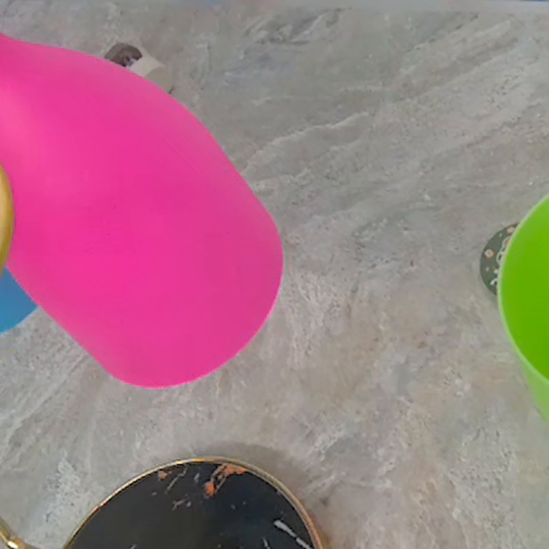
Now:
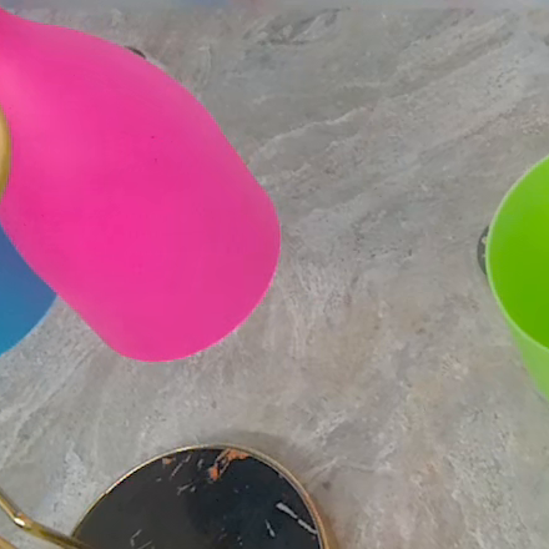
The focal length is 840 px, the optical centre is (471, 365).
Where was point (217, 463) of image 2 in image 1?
[214, 478]
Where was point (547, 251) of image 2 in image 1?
out of view
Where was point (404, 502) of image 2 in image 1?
[404, 520]
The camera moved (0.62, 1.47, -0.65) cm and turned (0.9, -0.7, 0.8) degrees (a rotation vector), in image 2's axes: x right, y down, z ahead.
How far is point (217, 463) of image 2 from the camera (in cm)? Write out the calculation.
Same point in image 1: (214, 478)
Lens distortion: small, but non-square pixels can throw off triangulation
Estimated depth ≈ 43.4 cm
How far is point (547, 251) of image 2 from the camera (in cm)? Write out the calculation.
Same point in image 1: out of view, so can't triangulate
Estimated depth ≈ 30.1 cm
